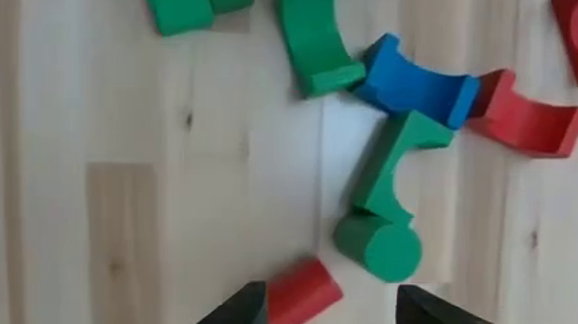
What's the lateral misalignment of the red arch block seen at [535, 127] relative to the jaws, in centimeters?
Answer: right 13.3
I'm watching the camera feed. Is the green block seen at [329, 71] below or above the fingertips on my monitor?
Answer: Above
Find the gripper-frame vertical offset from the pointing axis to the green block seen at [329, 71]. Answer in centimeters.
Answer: up 5.0
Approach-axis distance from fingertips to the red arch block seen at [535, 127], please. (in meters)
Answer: 0.176
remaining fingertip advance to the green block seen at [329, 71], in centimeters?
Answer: 14.6
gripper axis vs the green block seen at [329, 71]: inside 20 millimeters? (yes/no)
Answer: No
